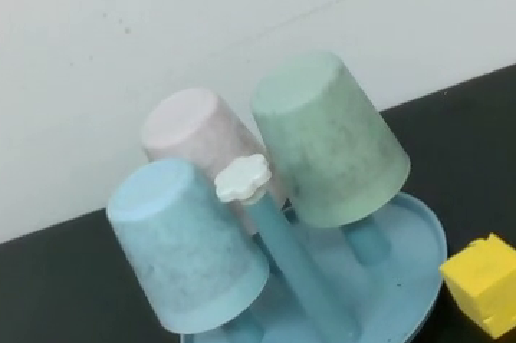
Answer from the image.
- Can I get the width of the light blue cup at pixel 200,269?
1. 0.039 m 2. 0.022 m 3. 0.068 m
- 3. 0.068 m
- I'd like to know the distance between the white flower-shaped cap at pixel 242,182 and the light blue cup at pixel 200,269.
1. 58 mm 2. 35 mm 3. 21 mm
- 1. 58 mm
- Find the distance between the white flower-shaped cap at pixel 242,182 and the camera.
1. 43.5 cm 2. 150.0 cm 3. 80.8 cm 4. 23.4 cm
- 1. 43.5 cm
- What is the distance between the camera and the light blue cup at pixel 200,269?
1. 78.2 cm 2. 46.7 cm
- 2. 46.7 cm
